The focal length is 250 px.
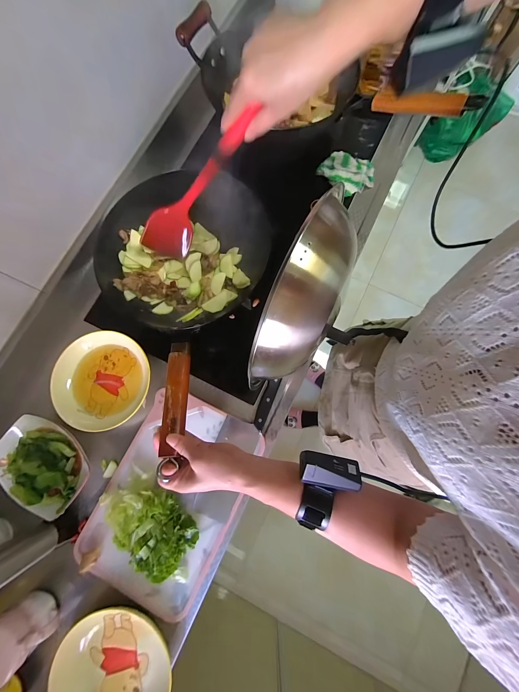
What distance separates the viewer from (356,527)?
287 mm

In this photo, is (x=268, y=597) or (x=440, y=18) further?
(x=268, y=597)

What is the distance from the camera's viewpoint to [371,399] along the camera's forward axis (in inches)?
17.27

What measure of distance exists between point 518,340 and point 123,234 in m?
0.59

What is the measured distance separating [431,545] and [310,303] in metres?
0.28

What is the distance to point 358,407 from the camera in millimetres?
503

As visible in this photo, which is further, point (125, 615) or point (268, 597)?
point (268, 597)

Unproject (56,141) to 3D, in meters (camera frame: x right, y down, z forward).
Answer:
(-0.403, -0.404, 0.501)

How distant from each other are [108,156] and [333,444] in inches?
33.31

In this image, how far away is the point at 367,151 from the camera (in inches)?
32.38

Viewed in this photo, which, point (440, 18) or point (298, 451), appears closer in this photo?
point (440, 18)

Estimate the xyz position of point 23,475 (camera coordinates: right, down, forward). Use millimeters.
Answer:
(-438, 241, 470)

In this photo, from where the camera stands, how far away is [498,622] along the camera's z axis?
0.18m

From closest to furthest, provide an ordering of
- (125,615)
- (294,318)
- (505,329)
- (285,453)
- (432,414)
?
1. (505,329)
2. (432,414)
3. (294,318)
4. (125,615)
5. (285,453)

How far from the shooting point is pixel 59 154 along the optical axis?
511 millimetres

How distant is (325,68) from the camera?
0.23 meters

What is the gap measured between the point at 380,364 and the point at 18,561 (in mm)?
645

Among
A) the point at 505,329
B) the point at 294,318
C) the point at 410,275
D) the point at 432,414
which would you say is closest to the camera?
the point at 505,329

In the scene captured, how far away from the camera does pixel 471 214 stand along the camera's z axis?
137.4 centimetres

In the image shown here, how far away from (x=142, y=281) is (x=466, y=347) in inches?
19.52

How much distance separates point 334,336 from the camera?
0.50 metres

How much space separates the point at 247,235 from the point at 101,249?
313mm

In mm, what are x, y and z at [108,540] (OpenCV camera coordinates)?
(-291, 374, 487)
